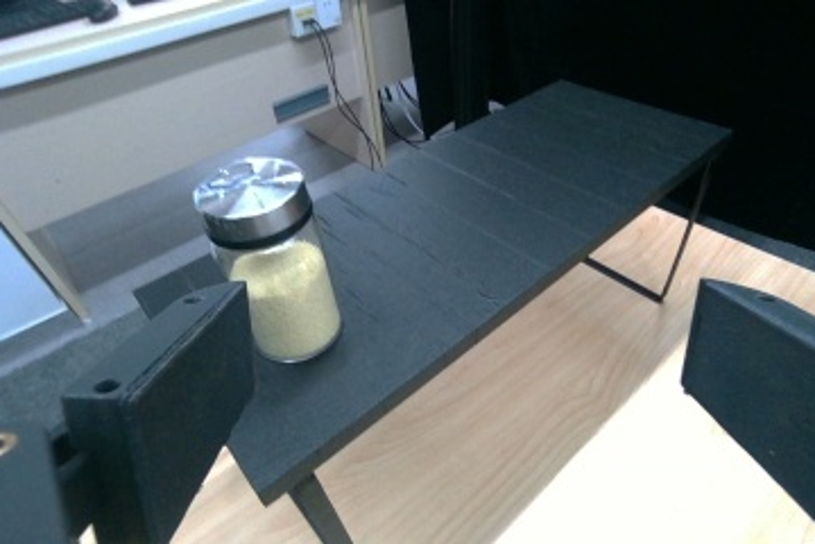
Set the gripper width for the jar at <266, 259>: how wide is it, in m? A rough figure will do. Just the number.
0.04

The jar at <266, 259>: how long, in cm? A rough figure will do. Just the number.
10

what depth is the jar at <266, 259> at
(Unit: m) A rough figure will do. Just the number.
0.21

